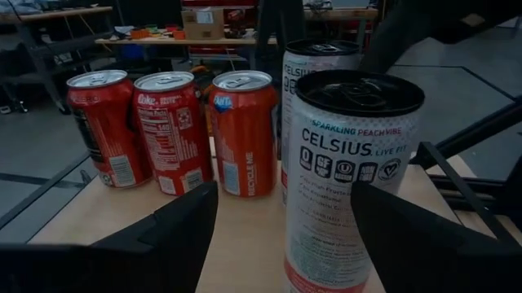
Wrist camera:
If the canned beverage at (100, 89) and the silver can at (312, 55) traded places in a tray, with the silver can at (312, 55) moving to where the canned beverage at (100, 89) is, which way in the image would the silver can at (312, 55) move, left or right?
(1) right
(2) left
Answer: (2)
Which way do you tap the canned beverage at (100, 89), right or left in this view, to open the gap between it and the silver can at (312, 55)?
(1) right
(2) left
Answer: (2)
